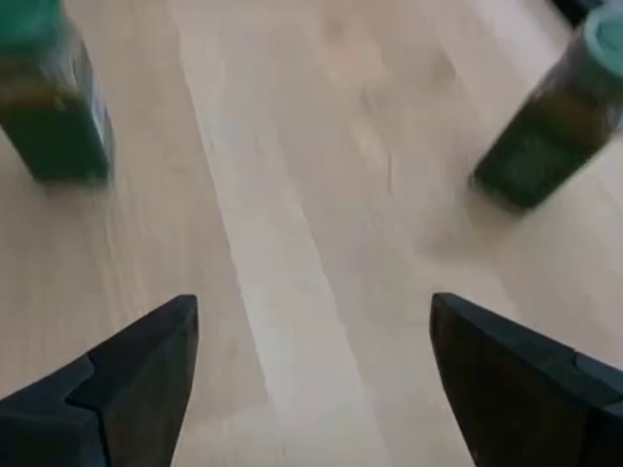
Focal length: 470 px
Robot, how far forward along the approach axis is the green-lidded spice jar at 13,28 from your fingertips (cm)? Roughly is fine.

10

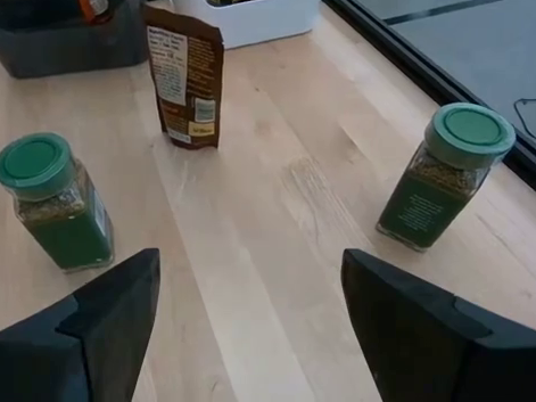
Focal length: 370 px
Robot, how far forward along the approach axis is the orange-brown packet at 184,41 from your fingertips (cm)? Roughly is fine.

23

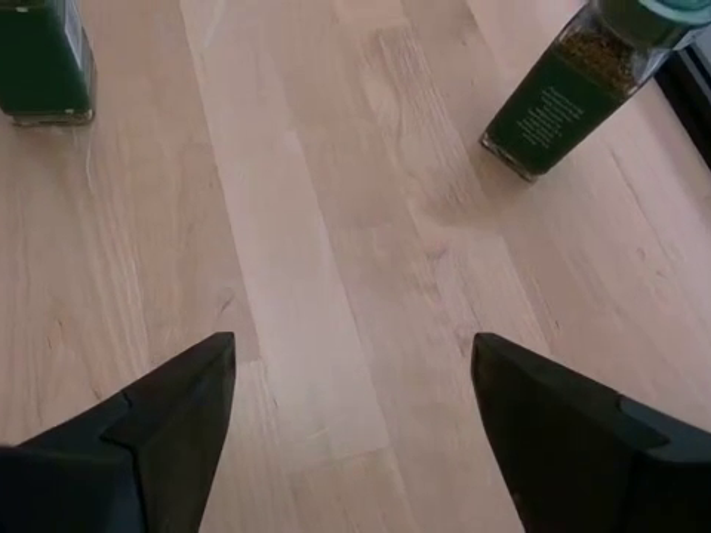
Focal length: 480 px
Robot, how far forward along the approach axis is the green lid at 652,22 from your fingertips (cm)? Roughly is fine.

11

